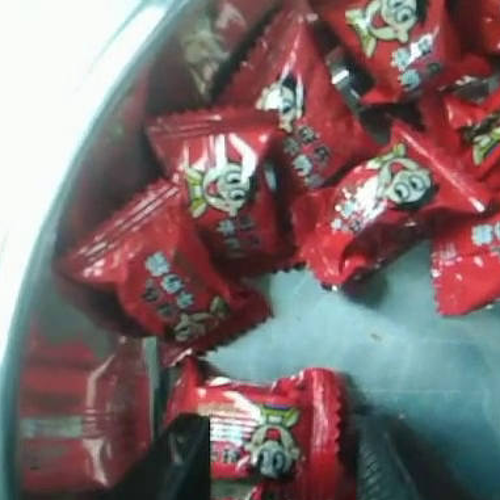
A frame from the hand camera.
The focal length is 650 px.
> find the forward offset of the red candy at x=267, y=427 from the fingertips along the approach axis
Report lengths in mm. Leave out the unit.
16
